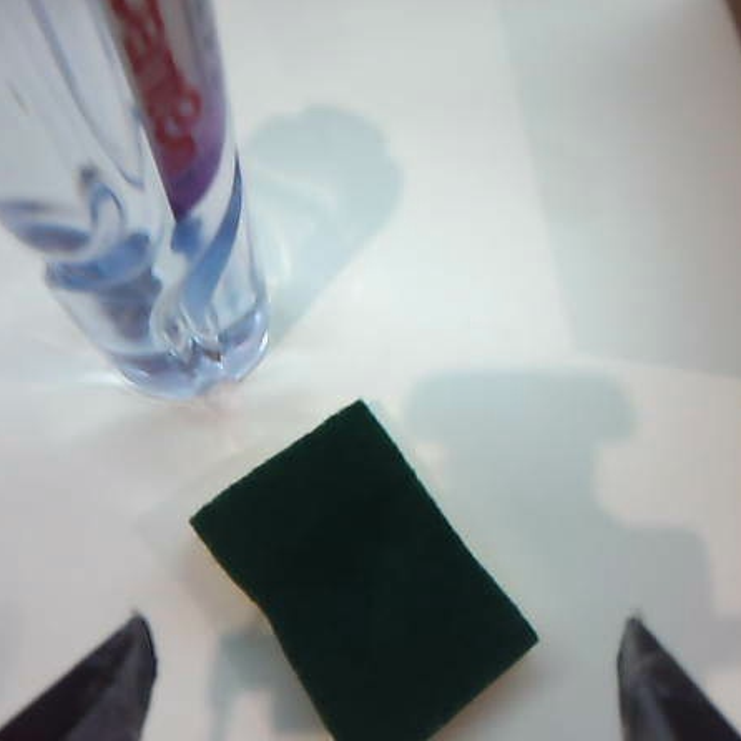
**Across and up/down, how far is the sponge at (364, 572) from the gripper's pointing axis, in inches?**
The sideways and vertical offset from the gripper's axis to the sponge at (364, 572) is 0.9in left and 4.2in down.

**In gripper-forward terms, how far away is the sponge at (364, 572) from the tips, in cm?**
The fingertips would draw level with the sponge at (364, 572) after a forward move of 11.5cm.

